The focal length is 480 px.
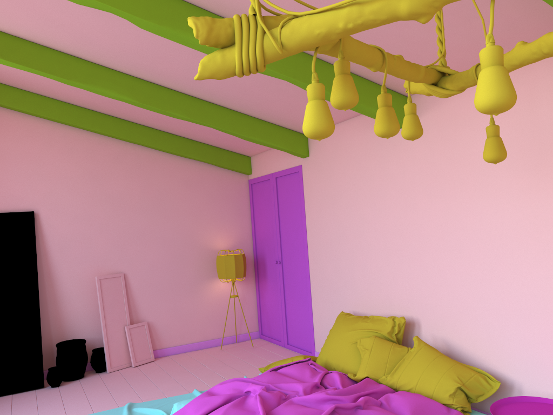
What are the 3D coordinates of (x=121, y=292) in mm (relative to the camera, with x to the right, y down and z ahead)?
(-2171, 1116, 6718)

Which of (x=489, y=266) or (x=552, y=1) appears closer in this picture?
(x=552, y=1)

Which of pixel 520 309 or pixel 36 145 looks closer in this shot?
pixel 520 309

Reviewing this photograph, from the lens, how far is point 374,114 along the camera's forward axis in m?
4.47

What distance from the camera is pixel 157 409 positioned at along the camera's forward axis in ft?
15.5

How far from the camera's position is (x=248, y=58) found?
1516 millimetres

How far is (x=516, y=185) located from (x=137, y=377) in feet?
16.0

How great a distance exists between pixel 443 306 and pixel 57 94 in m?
5.29

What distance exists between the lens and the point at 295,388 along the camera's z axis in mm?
4035

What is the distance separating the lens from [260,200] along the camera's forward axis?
7536 millimetres

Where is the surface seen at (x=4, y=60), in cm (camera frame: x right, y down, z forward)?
(-263, -147, 462)

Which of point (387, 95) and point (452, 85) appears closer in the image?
point (387, 95)

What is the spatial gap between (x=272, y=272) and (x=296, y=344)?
1.14 meters

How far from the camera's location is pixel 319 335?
618 centimetres

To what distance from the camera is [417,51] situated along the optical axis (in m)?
3.76

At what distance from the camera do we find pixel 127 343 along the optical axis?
6.63 metres

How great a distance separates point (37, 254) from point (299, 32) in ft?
19.5

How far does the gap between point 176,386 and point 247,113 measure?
3.33m

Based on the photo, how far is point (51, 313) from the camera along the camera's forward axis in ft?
20.9

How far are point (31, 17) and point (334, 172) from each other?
346 centimetres

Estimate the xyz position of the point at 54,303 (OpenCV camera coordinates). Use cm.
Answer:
(-296, 121, 638)

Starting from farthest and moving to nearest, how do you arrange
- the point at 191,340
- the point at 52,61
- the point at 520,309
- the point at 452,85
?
1. the point at 191,340
2. the point at 52,61
3. the point at 520,309
4. the point at 452,85

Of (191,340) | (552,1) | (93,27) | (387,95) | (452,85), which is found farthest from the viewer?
(191,340)
